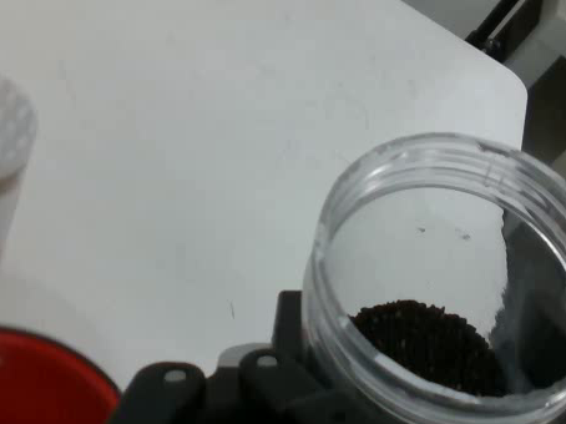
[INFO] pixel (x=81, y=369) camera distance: 38.1 centimetres.
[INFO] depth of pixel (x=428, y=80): 76.7 centimetres.
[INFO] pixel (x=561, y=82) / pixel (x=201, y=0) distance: 109.7 centimetres.
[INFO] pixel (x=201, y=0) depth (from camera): 68.5 centimetres.
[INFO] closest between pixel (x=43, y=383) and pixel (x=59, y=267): Pixel (x=43, y=383).
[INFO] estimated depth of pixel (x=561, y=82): 156.7 centimetres.
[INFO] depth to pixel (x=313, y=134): 64.9 centimetres.
